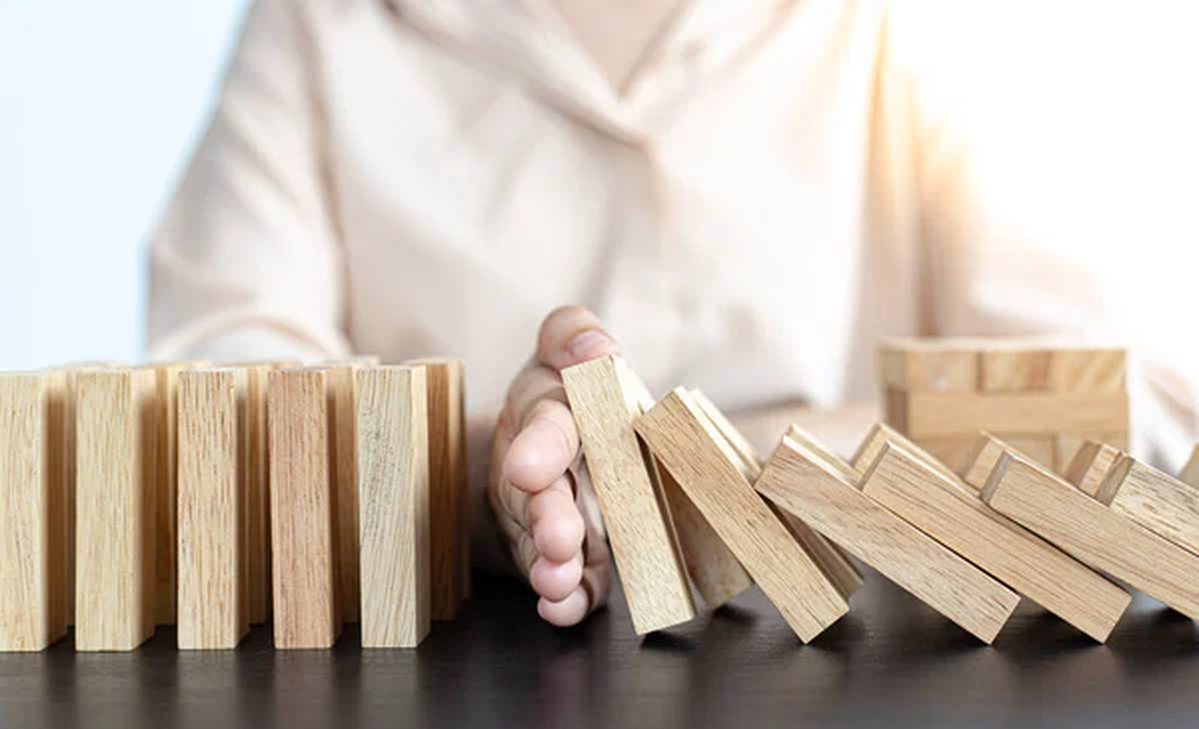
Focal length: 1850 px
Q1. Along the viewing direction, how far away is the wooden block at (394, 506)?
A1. 46.1 cm

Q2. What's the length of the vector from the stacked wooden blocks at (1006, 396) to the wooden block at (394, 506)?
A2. 24.4 cm

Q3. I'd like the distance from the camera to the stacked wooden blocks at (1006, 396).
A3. 61.6 cm

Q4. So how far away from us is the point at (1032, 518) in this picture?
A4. 44.7 cm

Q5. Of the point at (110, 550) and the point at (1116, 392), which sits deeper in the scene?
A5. The point at (1116, 392)

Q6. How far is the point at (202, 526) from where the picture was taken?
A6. 46.4 cm

